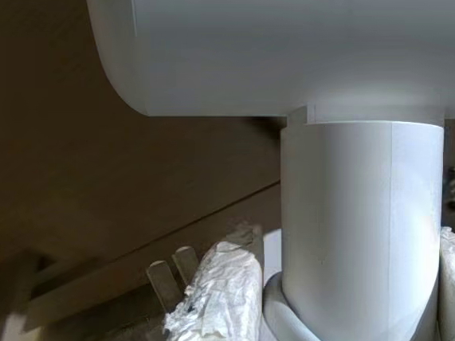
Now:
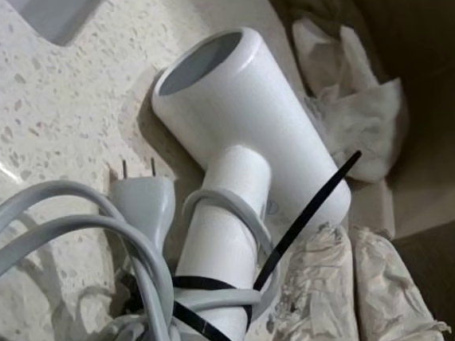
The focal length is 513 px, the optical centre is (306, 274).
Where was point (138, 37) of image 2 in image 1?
out of view
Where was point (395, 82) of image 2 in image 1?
out of view
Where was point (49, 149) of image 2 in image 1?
out of view
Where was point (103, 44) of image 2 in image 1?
out of view
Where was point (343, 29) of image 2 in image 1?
out of view
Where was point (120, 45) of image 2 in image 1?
out of view
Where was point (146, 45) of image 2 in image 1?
out of view
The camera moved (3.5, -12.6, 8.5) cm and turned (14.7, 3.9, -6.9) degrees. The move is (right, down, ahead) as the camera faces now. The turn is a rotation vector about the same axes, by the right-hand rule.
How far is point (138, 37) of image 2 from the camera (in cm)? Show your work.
Match in image 1: out of view, so can't triangulate
Depth ≈ 30.1 cm
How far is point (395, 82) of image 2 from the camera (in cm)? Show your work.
Match in image 1: out of view, so can't triangulate
Depth ≈ 50.1 cm
